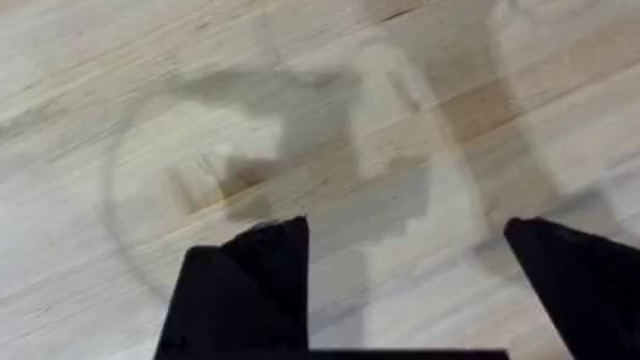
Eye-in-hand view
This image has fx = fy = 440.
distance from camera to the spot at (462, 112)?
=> 0.431 metres
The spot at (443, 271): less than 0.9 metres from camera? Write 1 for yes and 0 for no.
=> 1
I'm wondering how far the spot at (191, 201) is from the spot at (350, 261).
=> 0.162 metres
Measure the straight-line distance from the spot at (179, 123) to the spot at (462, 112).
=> 0.267 metres
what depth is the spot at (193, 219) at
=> 0.400 metres
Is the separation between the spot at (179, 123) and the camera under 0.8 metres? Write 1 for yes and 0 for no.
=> 1
